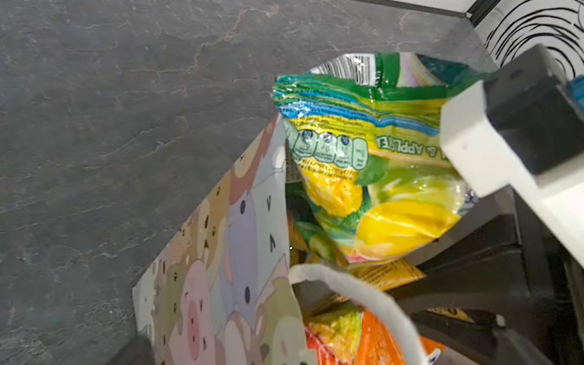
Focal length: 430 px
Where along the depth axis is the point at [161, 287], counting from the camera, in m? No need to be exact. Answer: 0.34 metres
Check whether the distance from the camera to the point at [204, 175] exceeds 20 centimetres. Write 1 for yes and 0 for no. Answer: 1
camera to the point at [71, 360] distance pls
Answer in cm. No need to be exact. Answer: 37 centimetres
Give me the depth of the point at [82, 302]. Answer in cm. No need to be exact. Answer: 38 centimetres
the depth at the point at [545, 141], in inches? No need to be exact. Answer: 5 inches
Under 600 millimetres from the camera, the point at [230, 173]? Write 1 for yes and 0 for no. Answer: 1
